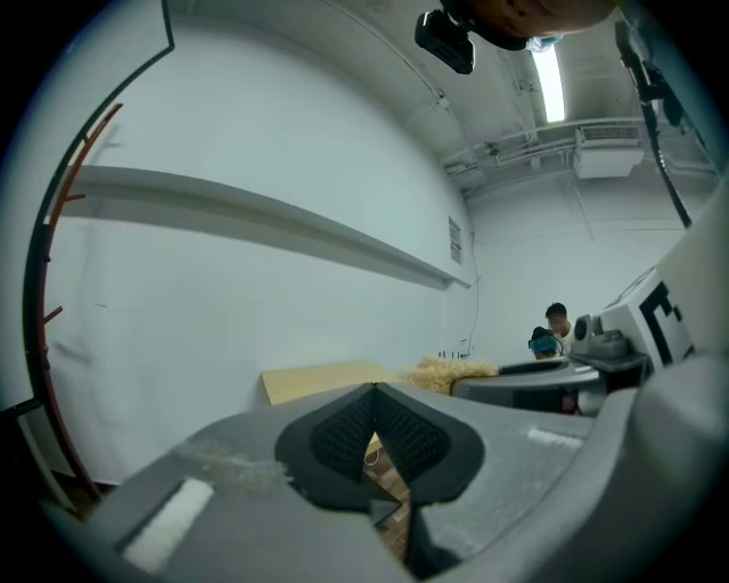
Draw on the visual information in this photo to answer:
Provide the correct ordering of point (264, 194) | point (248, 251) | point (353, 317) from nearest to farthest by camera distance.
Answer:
1. point (264, 194)
2. point (248, 251)
3. point (353, 317)

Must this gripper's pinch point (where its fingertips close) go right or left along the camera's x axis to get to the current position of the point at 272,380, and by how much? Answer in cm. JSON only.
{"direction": "left", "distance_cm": 35.5}

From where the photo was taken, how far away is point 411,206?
1.213m

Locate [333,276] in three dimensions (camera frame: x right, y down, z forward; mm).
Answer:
(-187, -98, 940)

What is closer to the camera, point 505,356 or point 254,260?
point 254,260

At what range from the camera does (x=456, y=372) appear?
0.119m

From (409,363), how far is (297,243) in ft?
4.070

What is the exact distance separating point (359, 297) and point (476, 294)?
6.211ft

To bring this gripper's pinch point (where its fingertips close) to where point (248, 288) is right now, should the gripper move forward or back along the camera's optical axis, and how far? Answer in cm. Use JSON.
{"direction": "forward", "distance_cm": 54.7}

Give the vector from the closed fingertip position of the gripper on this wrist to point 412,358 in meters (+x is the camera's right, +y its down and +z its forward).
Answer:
(0.390, 0.503, 1.300)

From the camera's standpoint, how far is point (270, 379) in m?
0.553

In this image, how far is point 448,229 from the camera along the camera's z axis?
1.649 metres

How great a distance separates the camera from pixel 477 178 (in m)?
1.846

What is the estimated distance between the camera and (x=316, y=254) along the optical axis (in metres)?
0.875

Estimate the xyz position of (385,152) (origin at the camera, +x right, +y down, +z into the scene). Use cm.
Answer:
(13.7, -104.2, 104.9)

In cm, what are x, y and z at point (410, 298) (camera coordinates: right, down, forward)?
(36.2, 4.2, 139.8)

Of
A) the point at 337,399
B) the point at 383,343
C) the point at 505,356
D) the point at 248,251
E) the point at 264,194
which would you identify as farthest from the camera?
the point at 505,356

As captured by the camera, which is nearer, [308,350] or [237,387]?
[237,387]

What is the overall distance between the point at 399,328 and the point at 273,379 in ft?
3.120

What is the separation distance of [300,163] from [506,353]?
2.722 m

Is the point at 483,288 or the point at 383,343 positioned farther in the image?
the point at 483,288

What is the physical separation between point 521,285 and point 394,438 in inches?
100.01

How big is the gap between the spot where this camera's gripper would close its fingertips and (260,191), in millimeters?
759

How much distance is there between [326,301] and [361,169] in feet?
2.643

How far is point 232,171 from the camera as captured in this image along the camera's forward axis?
1.529 ft

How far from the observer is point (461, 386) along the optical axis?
0.105m

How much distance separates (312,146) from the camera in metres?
0.684
